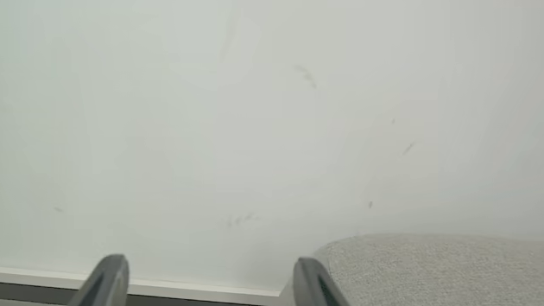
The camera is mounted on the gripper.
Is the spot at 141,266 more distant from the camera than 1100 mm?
No.
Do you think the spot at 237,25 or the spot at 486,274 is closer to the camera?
The spot at 486,274.
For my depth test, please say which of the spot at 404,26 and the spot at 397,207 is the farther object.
The spot at 397,207.
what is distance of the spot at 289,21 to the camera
Approximately 571 mm.
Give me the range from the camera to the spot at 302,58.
Approximately 588 mm.
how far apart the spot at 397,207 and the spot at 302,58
Approximately 268 mm.
